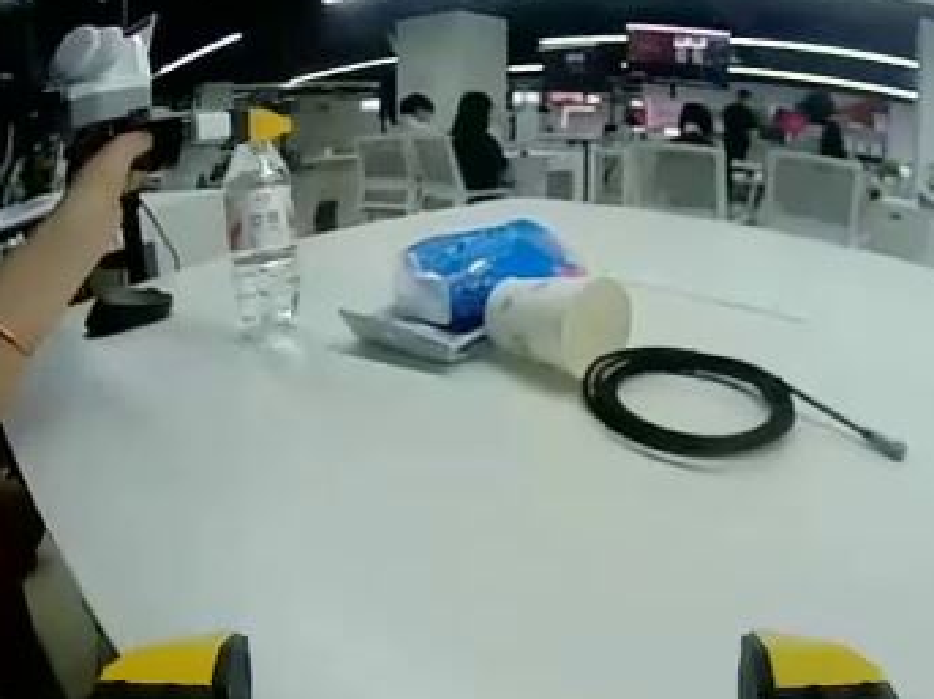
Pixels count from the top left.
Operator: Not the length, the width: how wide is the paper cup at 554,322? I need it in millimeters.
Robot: I'd put it at 58 mm.
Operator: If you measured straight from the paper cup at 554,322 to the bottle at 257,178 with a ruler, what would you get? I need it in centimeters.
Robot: roughly 26.8 cm
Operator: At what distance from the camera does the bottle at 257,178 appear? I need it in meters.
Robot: 0.422 m or so.
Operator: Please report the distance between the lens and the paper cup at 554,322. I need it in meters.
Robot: Around 0.359 m.
